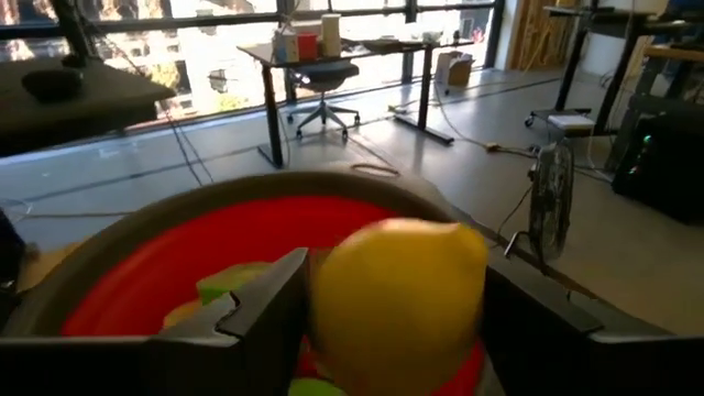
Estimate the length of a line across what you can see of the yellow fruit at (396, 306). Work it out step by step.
True size ≈ 4.1 cm
Edge pixels: (310, 306), (482, 306)
Size in pixels = 482 − 310 = 172 px
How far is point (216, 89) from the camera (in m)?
3.283
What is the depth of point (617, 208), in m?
2.095
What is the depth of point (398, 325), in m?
0.076
